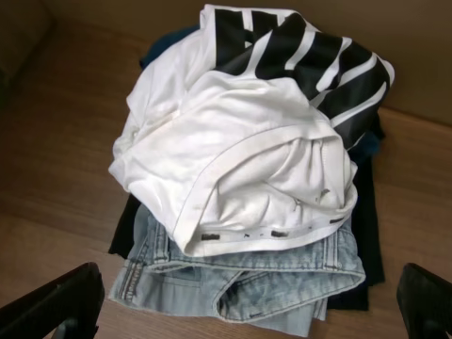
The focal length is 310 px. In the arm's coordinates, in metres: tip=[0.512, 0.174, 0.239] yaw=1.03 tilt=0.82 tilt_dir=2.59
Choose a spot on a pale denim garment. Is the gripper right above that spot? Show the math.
Pale denim garment: at (266, 288)
Where the gripper would land: (248, 283)
Gap right in the picture: about 0.016 m
Gap up in the picture: about -0.004 m
Picture right, in the arm's axes = (cos(yaw), sin(yaw)) = (cos(1.03), sin(1.03)) = (0.515, 0.857)
Picture up, in the arm's axes = (-sin(yaw), cos(yaw)) = (-0.857, 0.515)
Move = gap right * picture right + gap up * picture up = 0.016 * (0.515, 0.857) + (-0.004) * (-0.857, 0.515) = (0.012, 0.012) m
Target = tip + move = (0.512, 0.174) + (0.012, 0.012) = (0.524, 0.186) m
Distance to move = sqrt(0.012^2 + 0.012^2) = 0.017 m
Lined up (within 0.02 m)? 0.017 < 0.02, so yes
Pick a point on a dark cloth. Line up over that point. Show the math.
Dark cloth: at (351, 299)
Where the gripper would land: (248, 283)
Gap right in the picture: about 0.107 m
Gap up in the picture: about -0.015 m
Picture right, in the arm's axes = (cos(yaw), sin(yaw)) = (cos(1.03), sin(1.03)) = (0.515, 0.857)
Picture up, in the arm's axes = (-sin(yaw), cos(yaw)) = (-0.857, 0.515)
Move = gap right * picture right + gap up * picture up = 0.107 * (0.515, 0.857) + (-0.015) * (-0.857, 0.515) = (0.068, 0.084) m
Target = tip + move = (0.512, 0.174) + (0.068, 0.084) = (0.580, 0.258) m
Distance to move = sqrt(0.068^2 + 0.084^2) = 0.108 m
Already lined up (within 0.02 m)? 0.108 >= 0.02, so no
